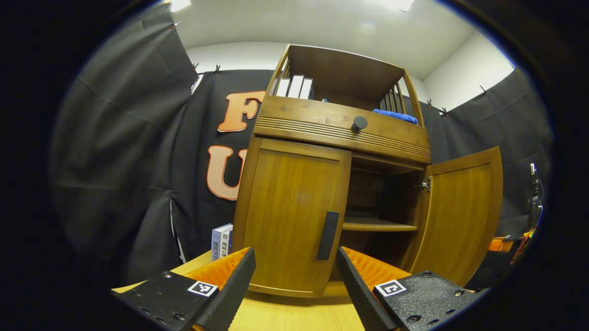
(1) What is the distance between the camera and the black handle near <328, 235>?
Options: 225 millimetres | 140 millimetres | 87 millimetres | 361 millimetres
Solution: 361 millimetres
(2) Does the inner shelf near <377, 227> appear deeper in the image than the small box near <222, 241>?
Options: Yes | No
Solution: No
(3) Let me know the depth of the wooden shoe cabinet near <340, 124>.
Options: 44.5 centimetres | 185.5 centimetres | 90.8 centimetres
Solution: 44.5 centimetres
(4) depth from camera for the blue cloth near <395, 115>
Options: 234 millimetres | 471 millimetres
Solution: 471 millimetres
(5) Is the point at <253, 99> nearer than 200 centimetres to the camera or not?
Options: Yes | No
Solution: Yes
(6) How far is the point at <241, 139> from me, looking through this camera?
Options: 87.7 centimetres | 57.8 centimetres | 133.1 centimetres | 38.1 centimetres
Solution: 87.7 centimetres
